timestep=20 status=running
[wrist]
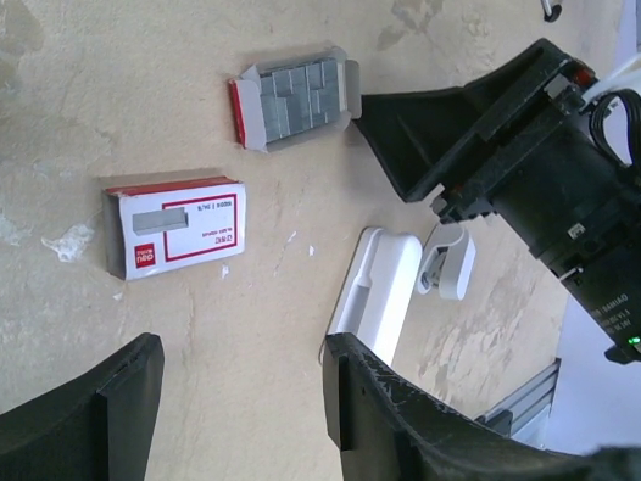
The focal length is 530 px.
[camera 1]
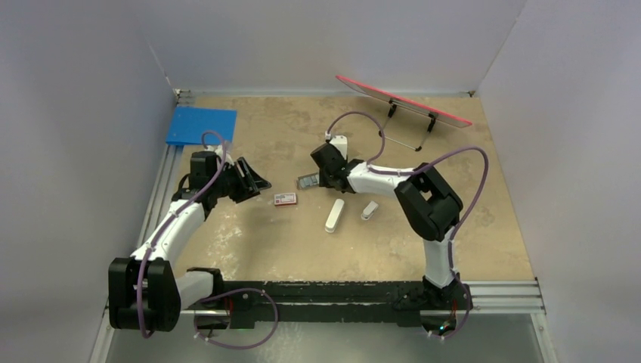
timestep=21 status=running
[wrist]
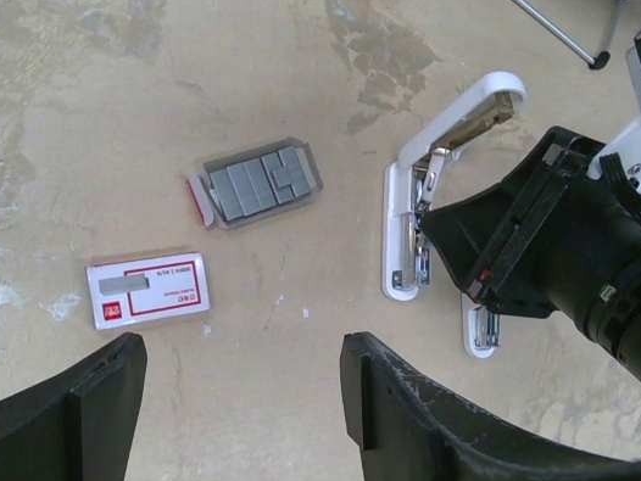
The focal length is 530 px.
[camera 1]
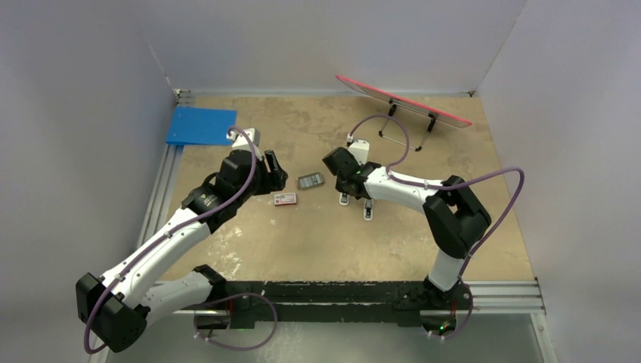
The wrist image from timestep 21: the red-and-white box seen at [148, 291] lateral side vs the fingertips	left
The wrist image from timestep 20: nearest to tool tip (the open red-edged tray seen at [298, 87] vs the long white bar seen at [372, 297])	the open red-edged tray
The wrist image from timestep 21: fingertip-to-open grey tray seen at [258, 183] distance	217 millimeters
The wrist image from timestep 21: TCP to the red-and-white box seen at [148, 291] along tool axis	112 millimeters
